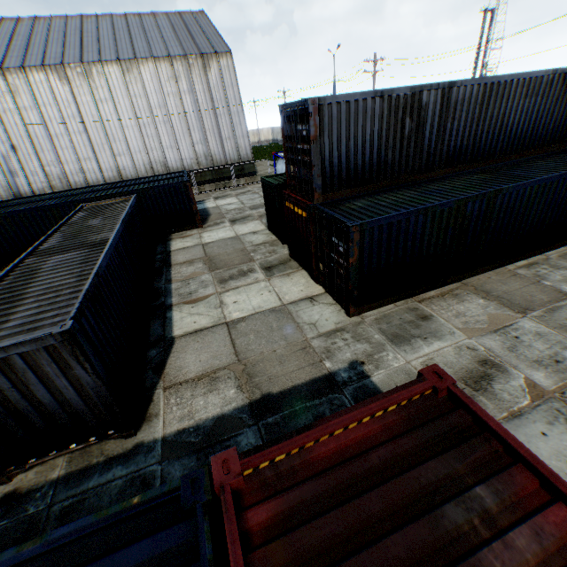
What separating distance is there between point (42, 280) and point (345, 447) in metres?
7.90

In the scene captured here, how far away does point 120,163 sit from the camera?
87.1ft

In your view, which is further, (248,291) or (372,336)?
(248,291)

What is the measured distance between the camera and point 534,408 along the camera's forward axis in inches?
226

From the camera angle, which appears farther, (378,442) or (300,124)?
(300,124)

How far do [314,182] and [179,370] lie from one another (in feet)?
22.9

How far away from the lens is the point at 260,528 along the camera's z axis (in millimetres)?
2236

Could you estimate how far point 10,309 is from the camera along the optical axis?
582 centimetres

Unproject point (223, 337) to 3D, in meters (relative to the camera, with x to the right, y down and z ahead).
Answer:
(-1.85, 1.66, 8.77)

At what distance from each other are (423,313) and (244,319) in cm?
563

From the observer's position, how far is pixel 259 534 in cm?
220

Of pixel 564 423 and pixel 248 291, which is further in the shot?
pixel 248 291

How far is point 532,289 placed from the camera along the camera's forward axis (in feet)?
29.7

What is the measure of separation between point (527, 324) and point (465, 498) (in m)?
7.63

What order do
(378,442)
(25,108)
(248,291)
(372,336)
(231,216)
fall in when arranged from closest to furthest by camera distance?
1. (378,442)
2. (372,336)
3. (248,291)
4. (231,216)
5. (25,108)

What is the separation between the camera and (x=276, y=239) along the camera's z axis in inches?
599

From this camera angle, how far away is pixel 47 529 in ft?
16.1

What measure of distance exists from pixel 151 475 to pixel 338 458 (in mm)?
4671

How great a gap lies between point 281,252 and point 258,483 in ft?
38.5

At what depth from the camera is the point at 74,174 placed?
2572 centimetres

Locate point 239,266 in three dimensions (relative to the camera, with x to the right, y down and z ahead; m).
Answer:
(-2.00, -0.79, 12.95)

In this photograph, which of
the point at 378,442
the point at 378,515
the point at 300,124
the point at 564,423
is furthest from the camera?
the point at 300,124

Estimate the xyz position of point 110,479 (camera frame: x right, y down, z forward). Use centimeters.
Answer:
(-336, 380, 549)
